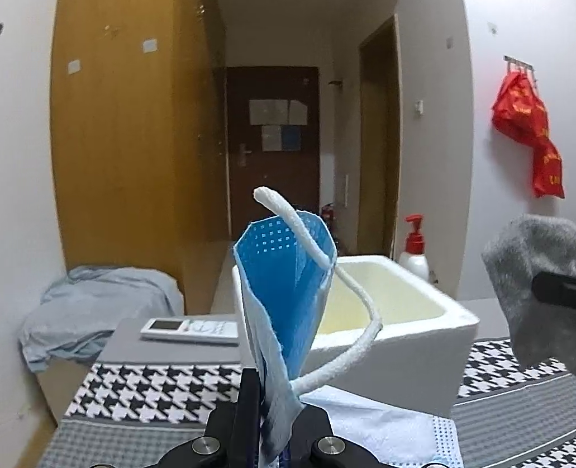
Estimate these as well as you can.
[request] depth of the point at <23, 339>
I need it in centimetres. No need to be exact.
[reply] 93cm
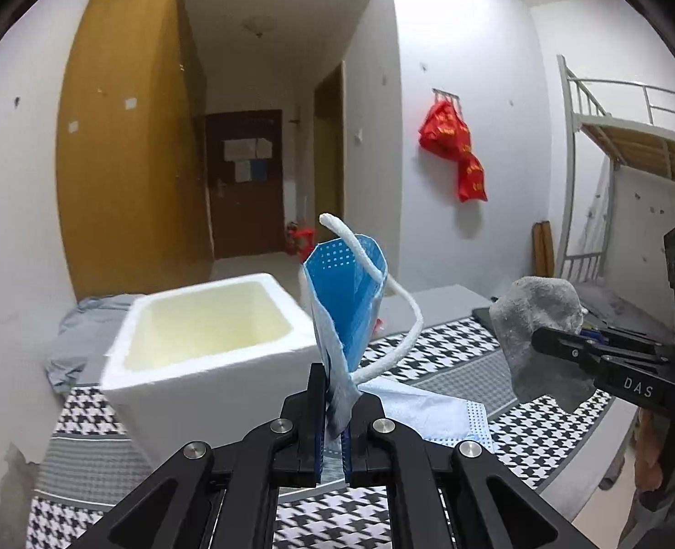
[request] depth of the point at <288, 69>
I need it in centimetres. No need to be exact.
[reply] 303cm
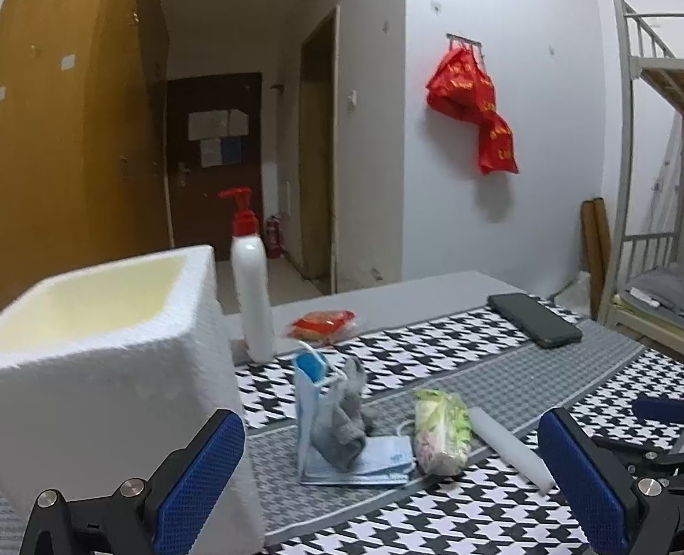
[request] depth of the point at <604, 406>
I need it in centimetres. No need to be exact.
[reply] 28cm
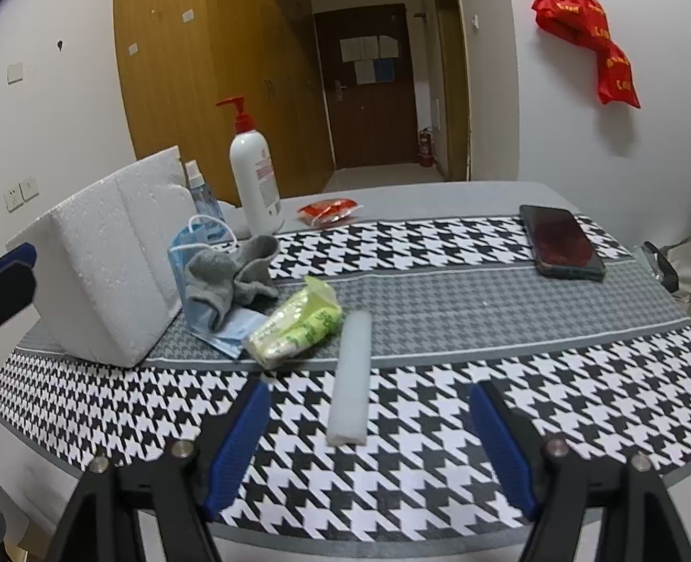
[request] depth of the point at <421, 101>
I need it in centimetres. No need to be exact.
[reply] 330cm
